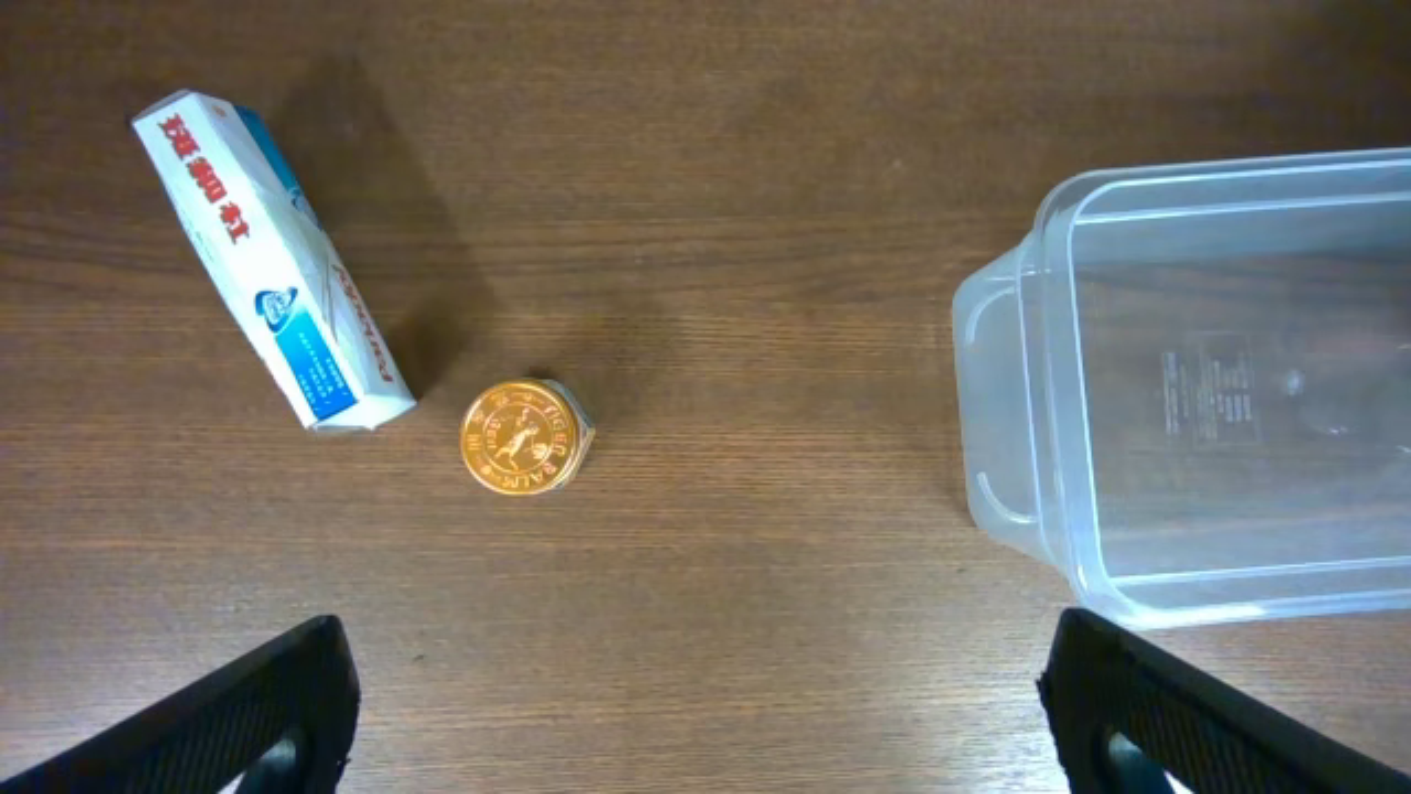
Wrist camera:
How wide does the blue-and-white box measure in inches? Answer: 1.6
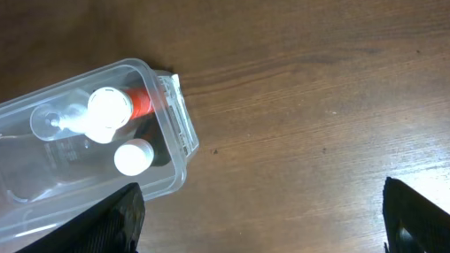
How wide does the white cap seen at (135, 152) measure in inches? Answer: 1.4
